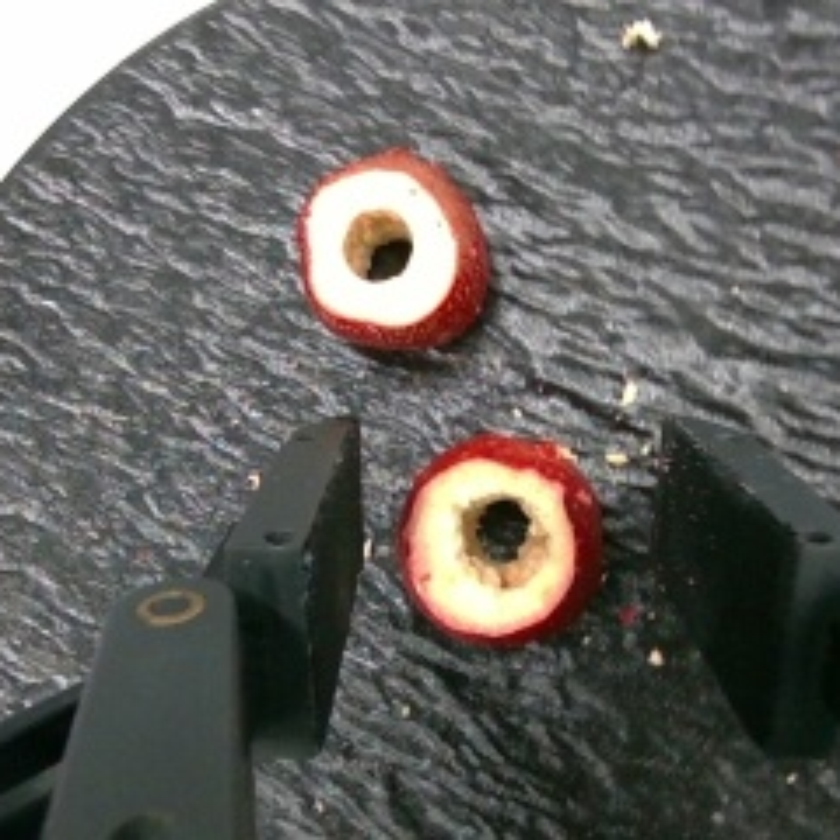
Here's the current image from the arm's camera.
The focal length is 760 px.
Question: Depth reading at the black slate plate? Answer in a sentence.
Answer: In camera coordinates, the black slate plate has a depth of 11.4 cm.

Question: Can the hand, opened 1 cm, get around the cored red fruit slice seen at (502, 586)?
Answer: No.

